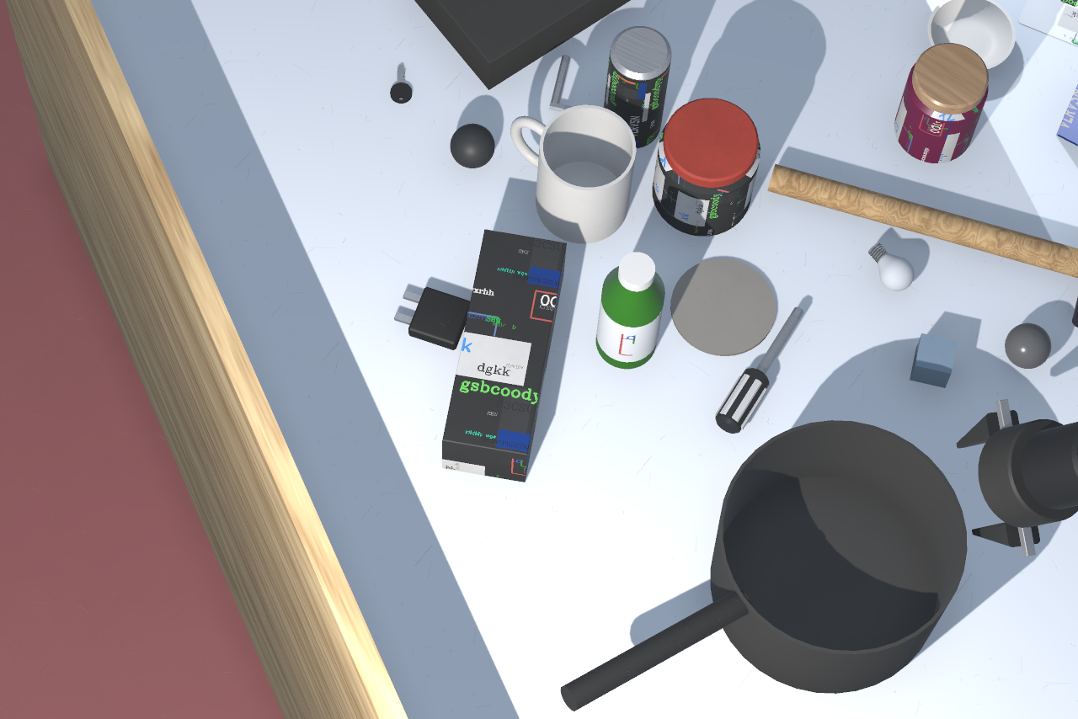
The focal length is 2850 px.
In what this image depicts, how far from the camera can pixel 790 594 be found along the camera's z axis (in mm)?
2381

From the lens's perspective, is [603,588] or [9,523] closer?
[603,588]

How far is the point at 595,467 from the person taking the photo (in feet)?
7.957

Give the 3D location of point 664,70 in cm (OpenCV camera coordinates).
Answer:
(10.8, -24.7, 243.4)

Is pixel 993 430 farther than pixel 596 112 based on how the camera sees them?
No

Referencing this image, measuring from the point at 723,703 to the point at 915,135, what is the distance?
21.35 inches

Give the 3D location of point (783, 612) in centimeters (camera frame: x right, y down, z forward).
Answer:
(20.4, 21.1, 237.4)

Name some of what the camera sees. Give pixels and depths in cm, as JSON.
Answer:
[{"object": "coaster", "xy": [723, 307], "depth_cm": 248.5}, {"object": "ball", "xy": [1027, 345], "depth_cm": 244.3}]

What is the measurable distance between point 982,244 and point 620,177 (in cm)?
33.5

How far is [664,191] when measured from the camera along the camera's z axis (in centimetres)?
247.4

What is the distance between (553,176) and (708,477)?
0.947 ft

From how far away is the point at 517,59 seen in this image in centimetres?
255.4

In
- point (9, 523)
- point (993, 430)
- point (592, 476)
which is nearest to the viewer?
point (993, 430)

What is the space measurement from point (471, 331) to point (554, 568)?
21.2cm

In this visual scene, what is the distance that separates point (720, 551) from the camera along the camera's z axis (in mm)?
2282

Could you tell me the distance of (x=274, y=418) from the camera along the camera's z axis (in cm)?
224.7

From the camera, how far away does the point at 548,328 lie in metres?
2.405

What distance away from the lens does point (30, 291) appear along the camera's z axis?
335.8 centimetres
